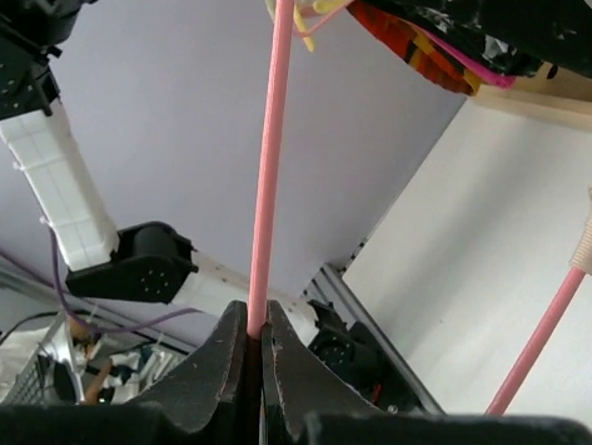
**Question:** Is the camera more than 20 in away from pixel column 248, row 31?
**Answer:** Yes.

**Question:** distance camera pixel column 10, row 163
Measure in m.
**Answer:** 0.781 m.

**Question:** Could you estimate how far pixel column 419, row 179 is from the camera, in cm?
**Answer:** 88.0 cm.

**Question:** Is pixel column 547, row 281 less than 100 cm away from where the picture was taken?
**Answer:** Yes.

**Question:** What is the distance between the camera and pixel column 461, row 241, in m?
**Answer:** 0.727 m.

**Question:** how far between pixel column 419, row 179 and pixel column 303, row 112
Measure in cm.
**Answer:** 23.8 cm.

